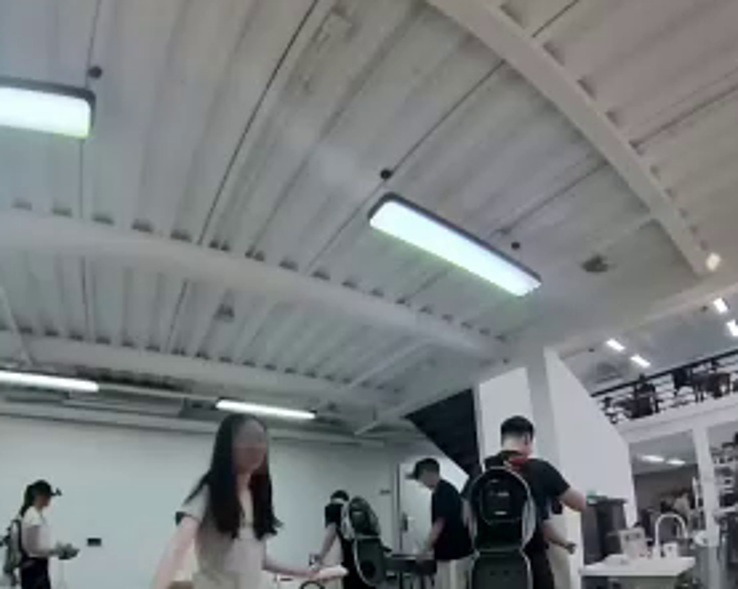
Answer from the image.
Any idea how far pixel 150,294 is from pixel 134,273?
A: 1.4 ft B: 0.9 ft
B

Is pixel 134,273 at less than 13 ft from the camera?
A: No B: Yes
B

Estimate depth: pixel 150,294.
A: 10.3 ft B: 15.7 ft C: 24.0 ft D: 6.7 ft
A

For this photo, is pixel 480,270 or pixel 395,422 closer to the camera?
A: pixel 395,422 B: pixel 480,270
B

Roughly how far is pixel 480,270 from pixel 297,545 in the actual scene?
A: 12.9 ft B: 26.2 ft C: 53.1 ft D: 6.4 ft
A

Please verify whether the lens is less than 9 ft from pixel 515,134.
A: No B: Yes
B

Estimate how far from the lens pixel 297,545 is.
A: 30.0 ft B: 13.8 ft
B

